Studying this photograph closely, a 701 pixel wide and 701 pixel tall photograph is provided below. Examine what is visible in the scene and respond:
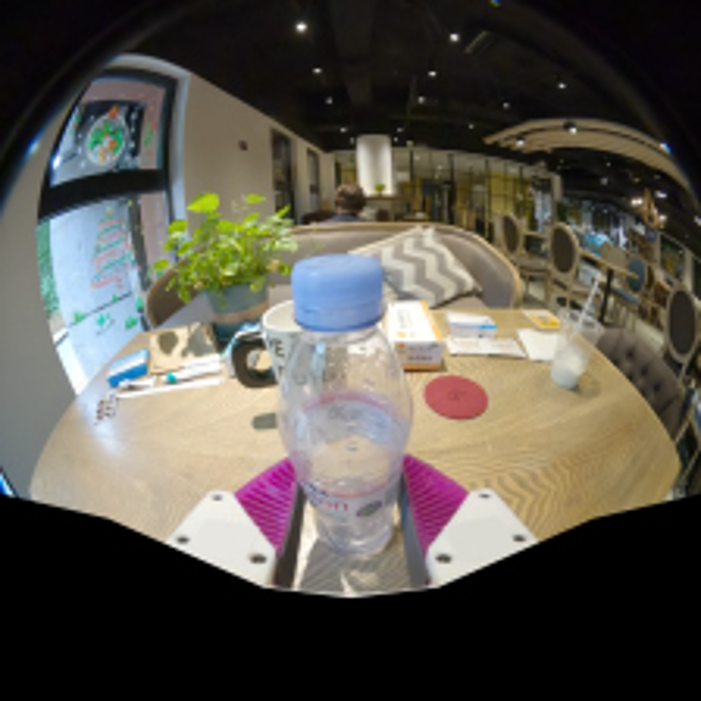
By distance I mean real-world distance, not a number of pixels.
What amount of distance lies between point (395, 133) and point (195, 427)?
5.672 m

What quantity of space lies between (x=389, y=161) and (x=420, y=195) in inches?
54.80

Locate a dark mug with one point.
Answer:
(255, 355)

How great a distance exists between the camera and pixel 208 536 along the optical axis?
0.209 feet

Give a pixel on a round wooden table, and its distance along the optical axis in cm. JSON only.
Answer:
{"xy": [189, 455], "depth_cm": 26.4}

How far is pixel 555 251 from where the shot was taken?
6.035 ft

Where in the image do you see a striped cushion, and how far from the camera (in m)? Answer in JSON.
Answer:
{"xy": [417, 264], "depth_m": 1.188}

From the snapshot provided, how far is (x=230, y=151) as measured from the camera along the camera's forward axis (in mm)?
1813

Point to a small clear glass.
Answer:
[571, 358]

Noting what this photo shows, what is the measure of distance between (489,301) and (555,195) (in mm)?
6104

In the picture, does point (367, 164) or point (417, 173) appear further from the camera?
point (417, 173)

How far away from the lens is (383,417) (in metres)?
0.086

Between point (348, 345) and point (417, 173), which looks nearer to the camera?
point (348, 345)

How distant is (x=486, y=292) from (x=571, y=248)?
138.0 centimetres

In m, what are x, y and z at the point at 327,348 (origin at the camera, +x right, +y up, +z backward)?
(-0.008, 0.000, -0.082)

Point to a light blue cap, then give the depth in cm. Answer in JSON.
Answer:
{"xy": [339, 292], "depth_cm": 7.4}

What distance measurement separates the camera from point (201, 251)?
434 mm

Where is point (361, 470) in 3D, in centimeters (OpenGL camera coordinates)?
(0.3, -4.4, -9.2)

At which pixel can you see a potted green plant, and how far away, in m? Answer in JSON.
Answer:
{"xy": [223, 258], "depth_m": 0.420}

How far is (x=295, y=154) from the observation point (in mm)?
3715

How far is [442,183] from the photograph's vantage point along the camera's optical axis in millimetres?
5059

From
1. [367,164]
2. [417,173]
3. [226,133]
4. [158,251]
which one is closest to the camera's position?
[158,251]

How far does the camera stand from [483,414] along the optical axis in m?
0.311
